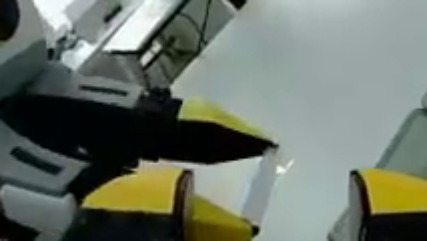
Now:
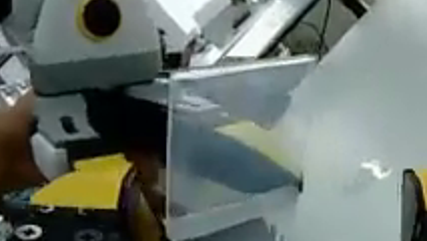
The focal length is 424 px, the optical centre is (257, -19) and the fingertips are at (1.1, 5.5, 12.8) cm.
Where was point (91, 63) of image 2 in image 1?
out of view
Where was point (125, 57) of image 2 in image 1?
[24, 59]
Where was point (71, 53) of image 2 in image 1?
out of view
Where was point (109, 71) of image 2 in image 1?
[13, 74]
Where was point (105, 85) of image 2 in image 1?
[10, 88]
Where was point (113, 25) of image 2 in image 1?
[13, 25]
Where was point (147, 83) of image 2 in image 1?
[38, 80]
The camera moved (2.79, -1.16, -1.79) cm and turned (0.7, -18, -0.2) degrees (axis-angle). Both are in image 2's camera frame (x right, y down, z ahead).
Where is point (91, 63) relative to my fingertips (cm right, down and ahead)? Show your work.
Same point in image 1: out of view, so can't triangulate
Depth by eye ~ 21.5 cm
Right of the camera ~ -9.1 cm
Down from the camera ~ 4.4 cm
From the fingertips = (right, down, depth) - fingertips = (-9.1, 4.4, 21.5) - (1.1, 5.5, 12.8) = (-10.2, -1.1, 8.7) cm
Is that point where the fingertips would close? no
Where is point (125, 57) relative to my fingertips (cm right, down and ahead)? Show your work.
Same point in image 1: (24, 59)
Lens distortion: too large to triangulate
Depth by eye ~ 22.6 cm
Right of the camera ~ -7.4 cm
Down from the camera ~ 4.2 cm
From the fingertips = (right, down, depth) - fingertips = (-7.4, 4.2, 22.6) - (1.1, 5.5, 12.8) = (-8.5, -1.3, 9.8) cm
Is that point where the fingertips would close? no
